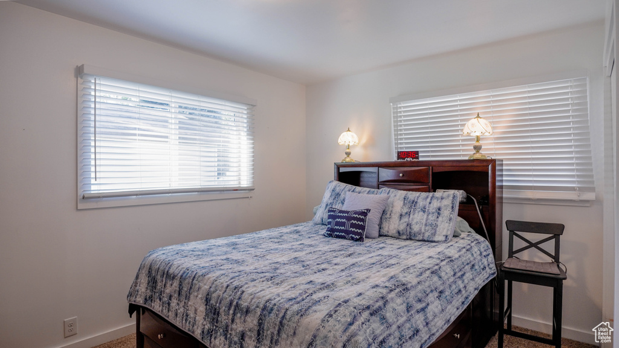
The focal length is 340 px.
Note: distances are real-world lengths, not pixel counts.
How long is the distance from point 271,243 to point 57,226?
1.56 metres

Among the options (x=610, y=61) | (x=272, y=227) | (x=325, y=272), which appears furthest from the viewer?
(x=272, y=227)

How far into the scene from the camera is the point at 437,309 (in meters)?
1.68

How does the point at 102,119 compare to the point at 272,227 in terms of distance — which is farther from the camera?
the point at 272,227

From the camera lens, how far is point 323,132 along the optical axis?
14.1ft

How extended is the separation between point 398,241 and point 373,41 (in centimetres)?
172

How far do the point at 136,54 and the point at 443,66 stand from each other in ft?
9.29

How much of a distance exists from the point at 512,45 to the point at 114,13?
10.6 feet

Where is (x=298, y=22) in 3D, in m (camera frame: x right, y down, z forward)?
(-0.08, -1.15, 2.54)

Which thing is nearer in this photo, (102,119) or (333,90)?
(102,119)

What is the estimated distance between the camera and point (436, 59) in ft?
11.0

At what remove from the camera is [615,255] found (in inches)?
64.7

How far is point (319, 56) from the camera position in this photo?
3328 mm

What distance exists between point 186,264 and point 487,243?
7.09 feet

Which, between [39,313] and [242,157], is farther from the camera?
[242,157]

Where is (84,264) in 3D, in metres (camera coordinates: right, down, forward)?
(-1.71, 0.69, 2.57)

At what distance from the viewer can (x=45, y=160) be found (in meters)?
2.39

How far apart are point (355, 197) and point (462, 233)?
34.3 inches

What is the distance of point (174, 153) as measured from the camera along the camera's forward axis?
3107mm

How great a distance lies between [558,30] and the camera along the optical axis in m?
2.71

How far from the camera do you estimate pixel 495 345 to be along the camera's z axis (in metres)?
2.57

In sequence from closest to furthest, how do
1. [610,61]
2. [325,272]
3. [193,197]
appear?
1. [325,272]
2. [610,61]
3. [193,197]

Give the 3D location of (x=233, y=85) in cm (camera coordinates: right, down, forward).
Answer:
(-82, -95, 360)
